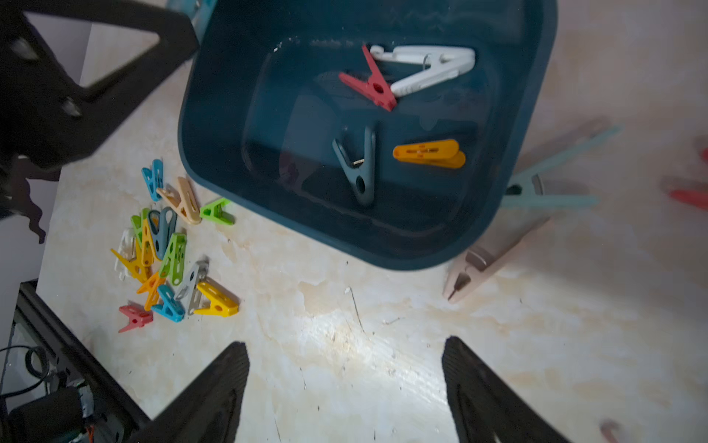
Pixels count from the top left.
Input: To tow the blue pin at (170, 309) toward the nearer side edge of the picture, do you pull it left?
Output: yes
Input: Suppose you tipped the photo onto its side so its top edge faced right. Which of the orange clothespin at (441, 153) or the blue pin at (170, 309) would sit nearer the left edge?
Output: the blue pin
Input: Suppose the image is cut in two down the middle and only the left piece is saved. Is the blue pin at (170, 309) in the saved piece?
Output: yes
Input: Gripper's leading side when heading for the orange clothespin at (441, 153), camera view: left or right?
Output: right
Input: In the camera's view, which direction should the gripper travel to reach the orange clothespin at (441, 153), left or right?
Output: right
